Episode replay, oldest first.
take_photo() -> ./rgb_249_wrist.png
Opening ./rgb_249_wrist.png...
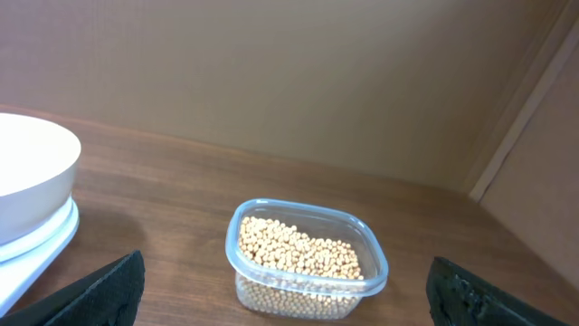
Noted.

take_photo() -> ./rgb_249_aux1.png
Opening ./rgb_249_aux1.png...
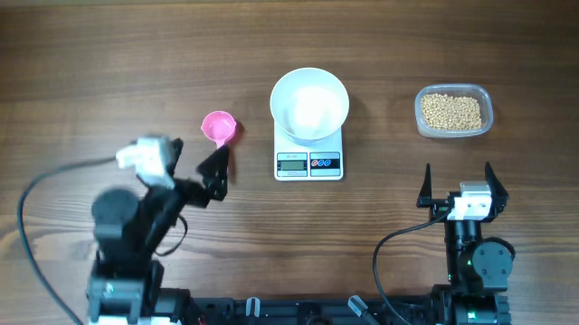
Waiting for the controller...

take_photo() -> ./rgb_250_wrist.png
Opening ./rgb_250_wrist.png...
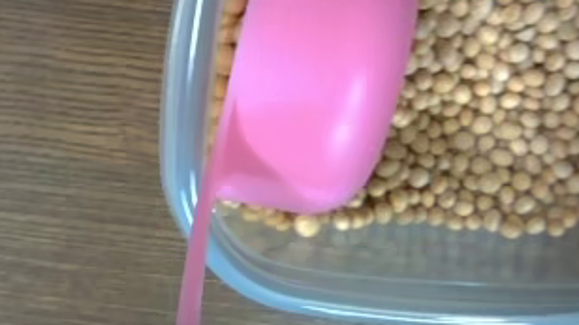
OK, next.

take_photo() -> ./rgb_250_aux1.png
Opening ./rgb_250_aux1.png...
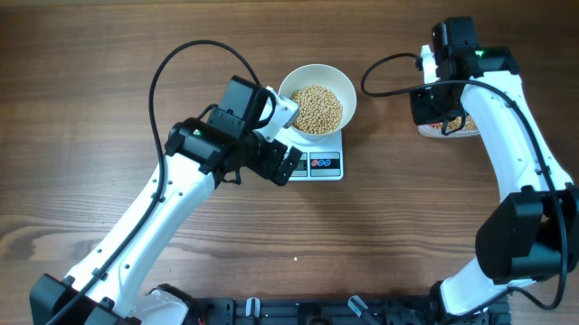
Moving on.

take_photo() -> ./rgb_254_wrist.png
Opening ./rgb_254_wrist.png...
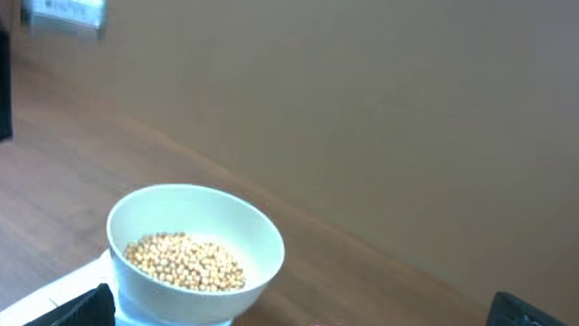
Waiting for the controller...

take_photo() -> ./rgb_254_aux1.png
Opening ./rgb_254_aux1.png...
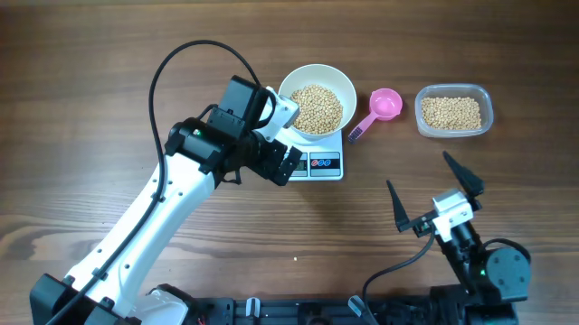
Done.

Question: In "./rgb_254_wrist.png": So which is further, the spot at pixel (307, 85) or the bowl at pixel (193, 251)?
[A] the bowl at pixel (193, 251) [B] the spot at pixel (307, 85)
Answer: B

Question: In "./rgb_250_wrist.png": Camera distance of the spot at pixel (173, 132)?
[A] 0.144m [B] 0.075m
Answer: A

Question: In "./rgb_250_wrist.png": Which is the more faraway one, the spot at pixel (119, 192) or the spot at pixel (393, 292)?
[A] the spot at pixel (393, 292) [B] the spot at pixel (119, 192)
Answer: B

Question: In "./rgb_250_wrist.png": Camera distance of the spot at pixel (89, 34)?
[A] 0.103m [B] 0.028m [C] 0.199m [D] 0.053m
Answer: C

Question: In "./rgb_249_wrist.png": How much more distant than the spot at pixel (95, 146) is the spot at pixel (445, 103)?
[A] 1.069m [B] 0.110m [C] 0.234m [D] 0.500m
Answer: B

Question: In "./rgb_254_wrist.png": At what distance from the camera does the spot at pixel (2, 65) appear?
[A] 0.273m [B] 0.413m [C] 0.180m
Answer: A

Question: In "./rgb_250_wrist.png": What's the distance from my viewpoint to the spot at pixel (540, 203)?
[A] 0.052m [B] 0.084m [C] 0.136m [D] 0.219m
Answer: D

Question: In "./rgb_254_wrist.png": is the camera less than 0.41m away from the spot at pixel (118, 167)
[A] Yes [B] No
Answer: B

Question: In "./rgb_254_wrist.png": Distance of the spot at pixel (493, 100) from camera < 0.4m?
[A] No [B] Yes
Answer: A

